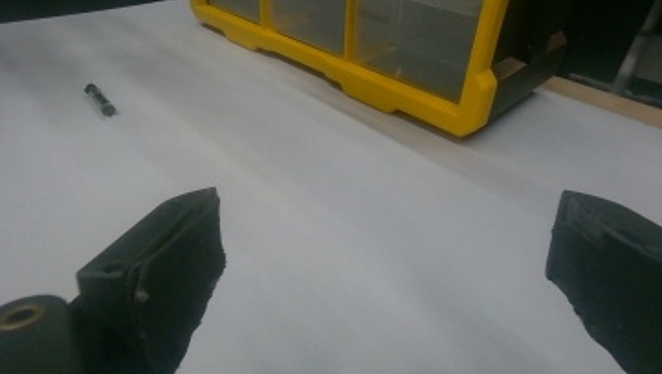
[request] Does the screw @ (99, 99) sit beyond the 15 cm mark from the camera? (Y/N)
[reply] Y.
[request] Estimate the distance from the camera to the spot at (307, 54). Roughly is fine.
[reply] About 38 cm.
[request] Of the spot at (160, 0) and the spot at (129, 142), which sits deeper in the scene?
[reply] The spot at (160, 0).
